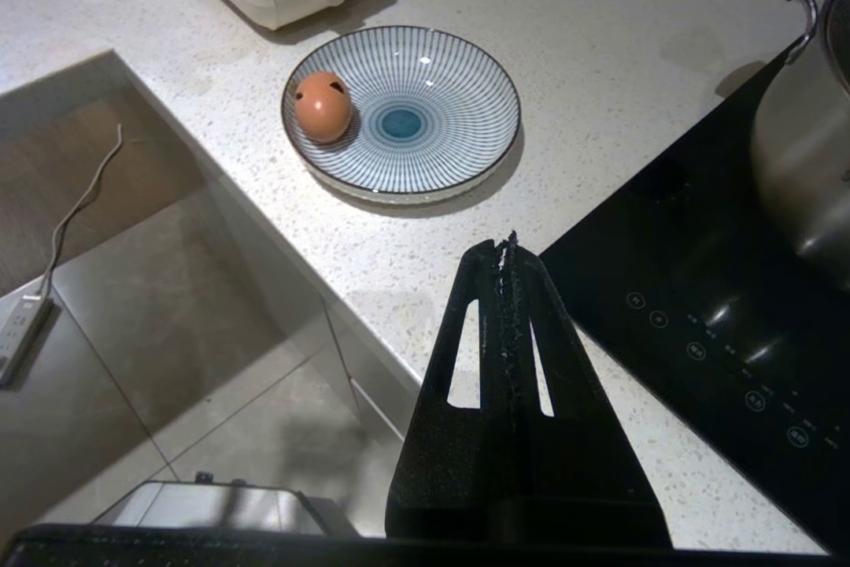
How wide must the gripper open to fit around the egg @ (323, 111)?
4.0 centimetres.
